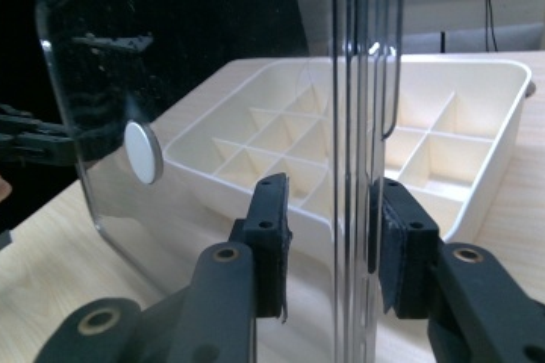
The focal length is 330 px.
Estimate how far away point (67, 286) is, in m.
0.359
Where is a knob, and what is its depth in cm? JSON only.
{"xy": [143, 153], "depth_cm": 21.2}
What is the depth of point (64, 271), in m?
0.381
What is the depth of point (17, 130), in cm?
28.6
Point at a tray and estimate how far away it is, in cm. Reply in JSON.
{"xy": [477, 83], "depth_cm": 28.3}
